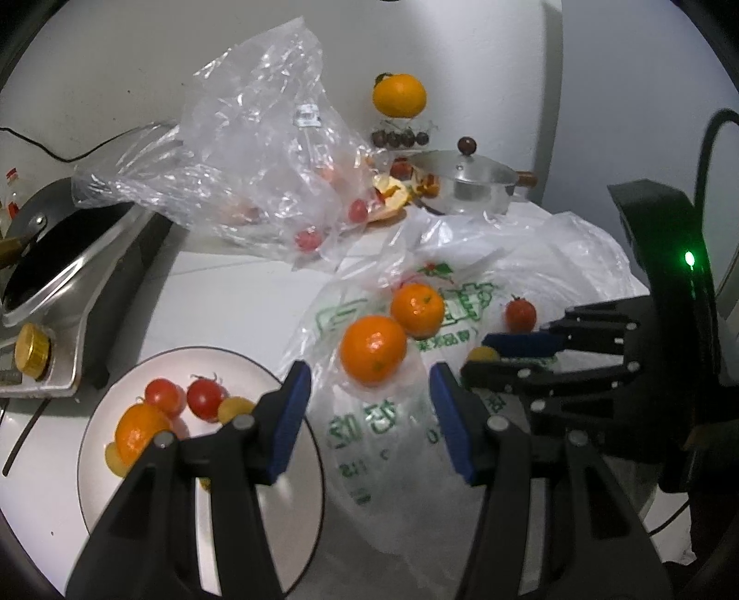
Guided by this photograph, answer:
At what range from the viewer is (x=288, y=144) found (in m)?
0.256

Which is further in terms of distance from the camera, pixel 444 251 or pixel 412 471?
pixel 444 251

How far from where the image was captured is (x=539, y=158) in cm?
72.4

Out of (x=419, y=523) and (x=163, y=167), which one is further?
(x=163, y=167)

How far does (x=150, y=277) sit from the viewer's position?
0.284 meters

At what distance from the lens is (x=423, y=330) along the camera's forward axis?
20.1cm

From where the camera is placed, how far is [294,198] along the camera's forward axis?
0.875ft

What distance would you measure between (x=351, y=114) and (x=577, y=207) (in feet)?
1.724

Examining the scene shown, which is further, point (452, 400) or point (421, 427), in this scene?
point (421, 427)

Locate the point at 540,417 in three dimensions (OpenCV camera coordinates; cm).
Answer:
(7.5, 5.2, 9.9)

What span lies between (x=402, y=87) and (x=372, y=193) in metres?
0.243

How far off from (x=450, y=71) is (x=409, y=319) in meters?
0.634

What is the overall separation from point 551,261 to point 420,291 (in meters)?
0.127

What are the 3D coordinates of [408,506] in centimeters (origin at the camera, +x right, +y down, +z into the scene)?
(2.2, 11.3, 12.2)

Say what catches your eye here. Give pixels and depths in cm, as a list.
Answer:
- white plate (287, 521): 10.5 cm

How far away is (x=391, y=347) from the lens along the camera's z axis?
16.4cm

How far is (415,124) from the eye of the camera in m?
0.444

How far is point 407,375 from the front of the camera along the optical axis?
0.621ft
